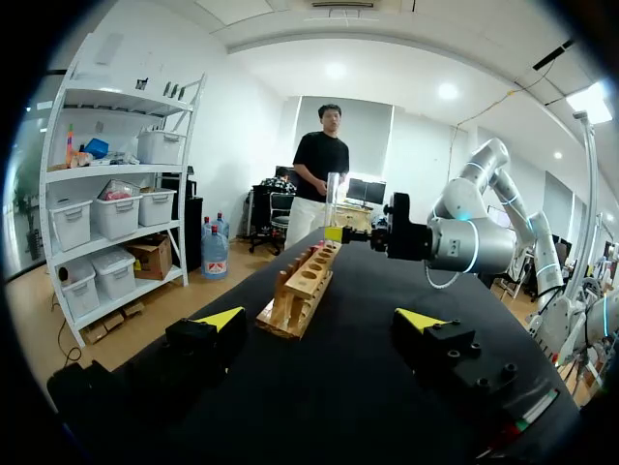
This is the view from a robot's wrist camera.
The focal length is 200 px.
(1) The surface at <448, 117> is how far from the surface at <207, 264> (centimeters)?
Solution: around 358 cm
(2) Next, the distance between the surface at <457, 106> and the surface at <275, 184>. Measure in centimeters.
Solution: around 265 cm
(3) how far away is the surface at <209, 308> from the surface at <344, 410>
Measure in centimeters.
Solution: around 24 cm
